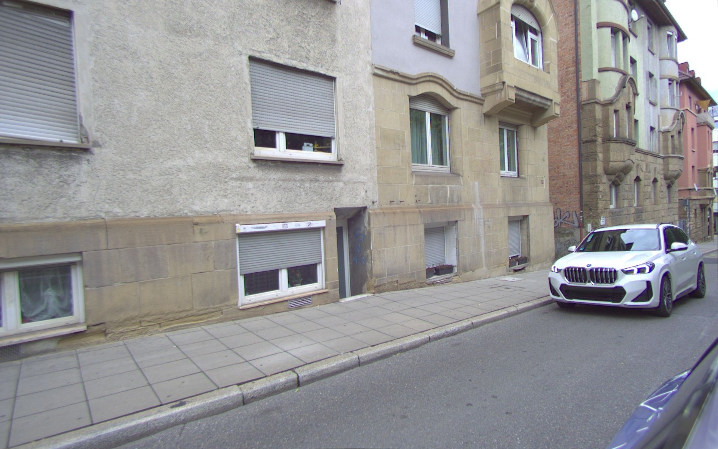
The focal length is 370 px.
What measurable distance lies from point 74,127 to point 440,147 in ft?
30.7

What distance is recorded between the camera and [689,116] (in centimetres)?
3125

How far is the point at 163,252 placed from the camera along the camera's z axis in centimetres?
535

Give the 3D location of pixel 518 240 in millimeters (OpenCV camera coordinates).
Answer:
(5612, 654, 12661)

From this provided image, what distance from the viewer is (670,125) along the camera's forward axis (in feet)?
81.8

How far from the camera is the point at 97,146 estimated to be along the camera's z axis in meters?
4.94

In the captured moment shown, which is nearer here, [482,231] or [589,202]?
[482,231]

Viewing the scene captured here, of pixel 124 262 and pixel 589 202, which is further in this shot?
pixel 589 202

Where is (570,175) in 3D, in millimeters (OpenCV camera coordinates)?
(10427, -2073, 17885)

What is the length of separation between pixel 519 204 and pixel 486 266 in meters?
2.75

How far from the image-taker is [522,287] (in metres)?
9.03

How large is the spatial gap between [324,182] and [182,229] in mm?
2732

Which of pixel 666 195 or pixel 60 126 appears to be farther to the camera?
pixel 666 195

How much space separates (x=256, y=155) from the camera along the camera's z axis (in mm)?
6299

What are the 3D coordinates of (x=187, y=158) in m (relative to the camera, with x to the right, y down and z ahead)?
(-2.54, -0.90, 5.68)

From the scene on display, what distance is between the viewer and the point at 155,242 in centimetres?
528

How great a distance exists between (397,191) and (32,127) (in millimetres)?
6413

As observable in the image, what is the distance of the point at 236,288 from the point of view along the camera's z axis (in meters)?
11.6

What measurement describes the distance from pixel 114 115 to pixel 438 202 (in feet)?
23.2

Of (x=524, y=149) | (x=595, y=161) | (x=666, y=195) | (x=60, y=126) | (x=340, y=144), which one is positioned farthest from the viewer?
(x=666, y=195)

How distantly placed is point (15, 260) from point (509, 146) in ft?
42.9

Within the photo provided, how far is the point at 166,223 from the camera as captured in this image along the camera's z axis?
5379 mm

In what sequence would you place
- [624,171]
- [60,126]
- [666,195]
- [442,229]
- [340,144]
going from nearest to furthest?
[60,126]
[340,144]
[442,229]
[624,171]
[666,195]
